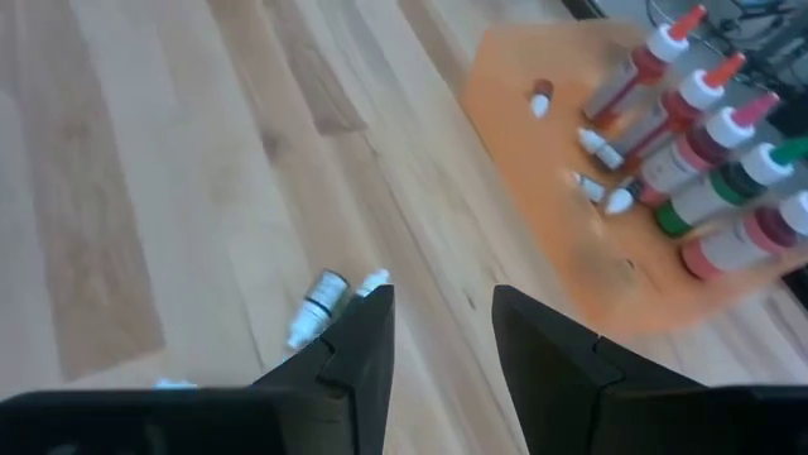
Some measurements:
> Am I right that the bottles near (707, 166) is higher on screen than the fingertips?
Yes
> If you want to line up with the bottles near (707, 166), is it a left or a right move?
Right
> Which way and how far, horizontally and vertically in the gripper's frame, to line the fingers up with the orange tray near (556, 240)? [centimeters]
10.0 centimeters to the right / 5.8 centimeters down
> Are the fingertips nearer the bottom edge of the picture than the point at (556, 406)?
No
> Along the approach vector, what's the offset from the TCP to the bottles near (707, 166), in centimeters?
Roughly 22.2 centimeters
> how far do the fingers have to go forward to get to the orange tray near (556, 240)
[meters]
Roughly 0.185 meters
